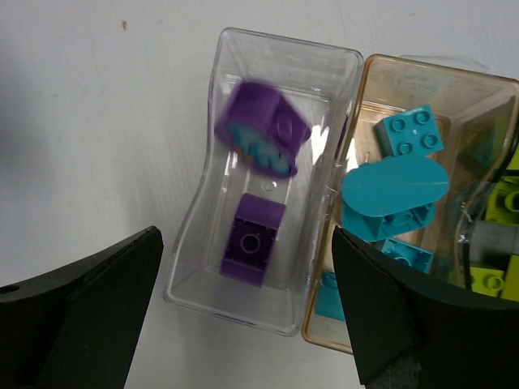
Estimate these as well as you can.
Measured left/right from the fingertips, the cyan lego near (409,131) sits 10 centimeters to the right.
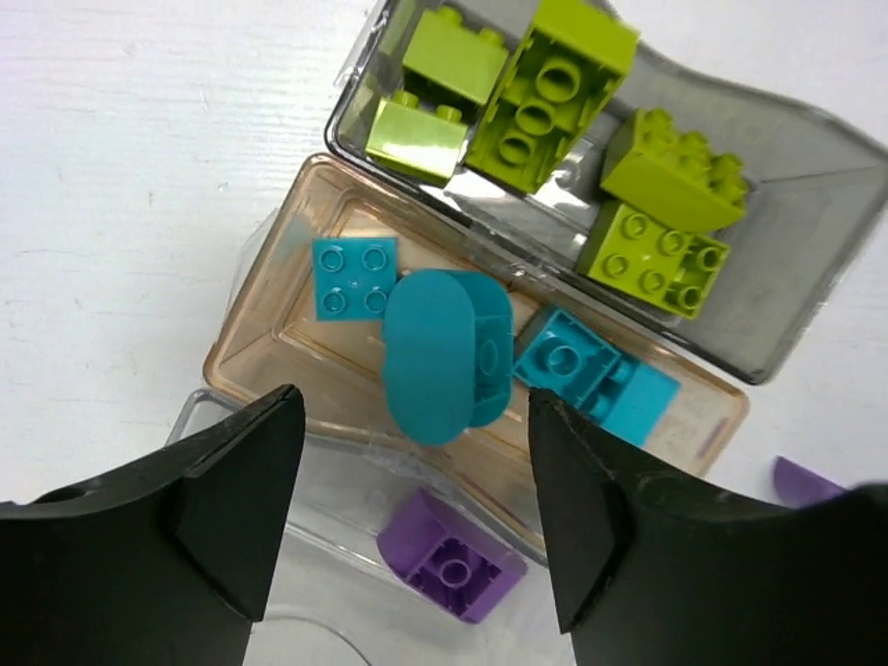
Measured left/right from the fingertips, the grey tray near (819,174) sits 13 centimeters to the right.
